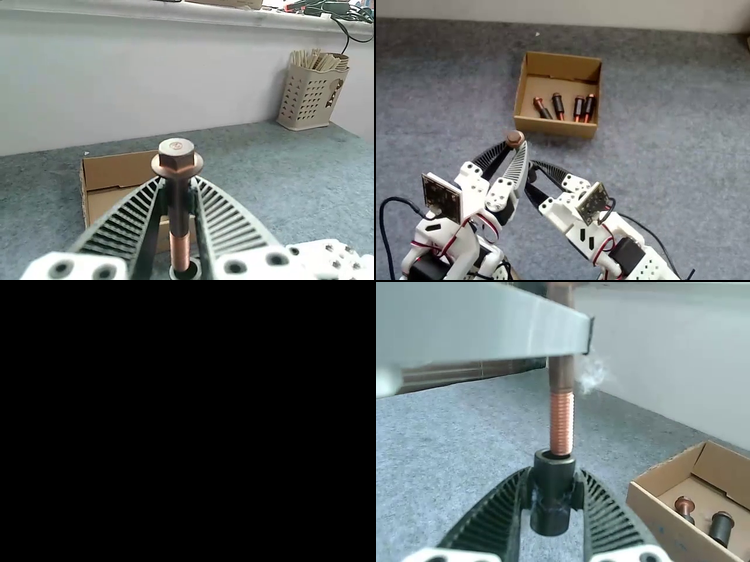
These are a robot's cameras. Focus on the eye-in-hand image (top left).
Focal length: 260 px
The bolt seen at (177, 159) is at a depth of 4.1 in.
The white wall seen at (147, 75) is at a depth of 20.2 in.
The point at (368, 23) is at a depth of 27.0 in.
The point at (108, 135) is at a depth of 21.2 in.
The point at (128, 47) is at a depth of 18.6 in.
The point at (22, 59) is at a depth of 16.3 in.
